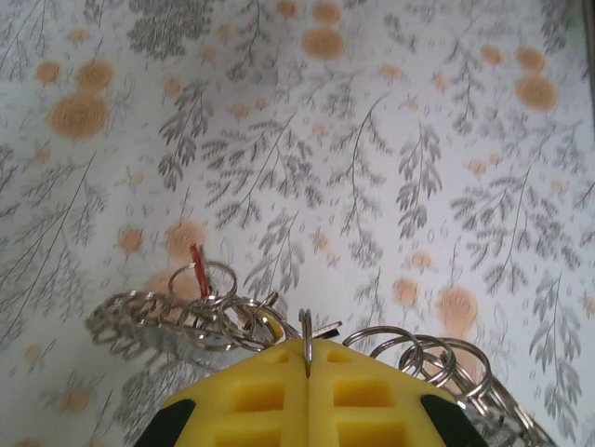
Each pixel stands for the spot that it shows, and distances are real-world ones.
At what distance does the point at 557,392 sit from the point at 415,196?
16.3cm

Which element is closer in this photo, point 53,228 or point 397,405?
point 397,405

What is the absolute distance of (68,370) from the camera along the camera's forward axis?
0.226 m

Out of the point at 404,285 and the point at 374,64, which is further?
the point at 374,64

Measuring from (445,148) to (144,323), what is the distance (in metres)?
0.267

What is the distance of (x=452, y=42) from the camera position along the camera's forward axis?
1.141ft

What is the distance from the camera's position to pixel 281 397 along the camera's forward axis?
7.0cm

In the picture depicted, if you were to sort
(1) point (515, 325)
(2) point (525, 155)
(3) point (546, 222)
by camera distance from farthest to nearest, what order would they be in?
1. (2) point (525, 155)
2. (3) point (546, 222)
3. (1) point (515, 325)

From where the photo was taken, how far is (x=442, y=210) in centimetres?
28.2

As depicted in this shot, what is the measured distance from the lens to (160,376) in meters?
0.228

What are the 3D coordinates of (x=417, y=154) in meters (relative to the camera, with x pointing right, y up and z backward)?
(0.097, 0.058, -0.299)

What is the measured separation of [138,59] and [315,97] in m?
0.160

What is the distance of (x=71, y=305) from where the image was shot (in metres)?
0.239

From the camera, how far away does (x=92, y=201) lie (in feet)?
0.874

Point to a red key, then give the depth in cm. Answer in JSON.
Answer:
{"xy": [197, 270], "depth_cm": 24.8}

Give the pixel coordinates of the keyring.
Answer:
[306,328]

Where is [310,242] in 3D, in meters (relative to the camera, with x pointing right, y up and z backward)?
(0.007, -0.014, -0.266)

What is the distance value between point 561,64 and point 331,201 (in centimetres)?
27.5

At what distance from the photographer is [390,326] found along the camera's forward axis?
24.3 centimetres
